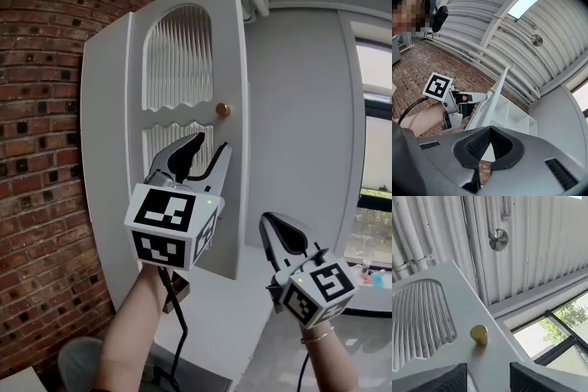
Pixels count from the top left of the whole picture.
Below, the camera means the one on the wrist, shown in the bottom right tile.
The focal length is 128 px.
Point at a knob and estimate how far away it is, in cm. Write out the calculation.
Location: (479, 335)
Edge pixels: (474, 326), (486, 344)
Size in pixels = √((486 - 474)² + (344 - 326)²) = 22 px
True size ≈ 2.4 cm
Depth = focal length · true size / size in pixels = 128 · 2.4 / 22 = 14.0 cm
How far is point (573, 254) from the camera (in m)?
2.273
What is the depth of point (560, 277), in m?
2.488
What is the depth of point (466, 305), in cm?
20.3
